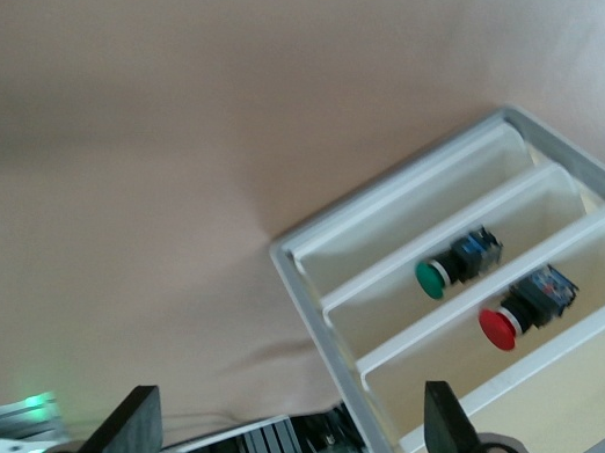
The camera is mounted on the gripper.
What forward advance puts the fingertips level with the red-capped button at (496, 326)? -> 0.200 m.
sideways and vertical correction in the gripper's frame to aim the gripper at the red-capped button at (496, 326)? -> Right by 0.152 m / down by 0.039 m.
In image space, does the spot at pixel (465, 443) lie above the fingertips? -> No.
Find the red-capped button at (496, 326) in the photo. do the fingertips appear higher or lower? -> Lower.
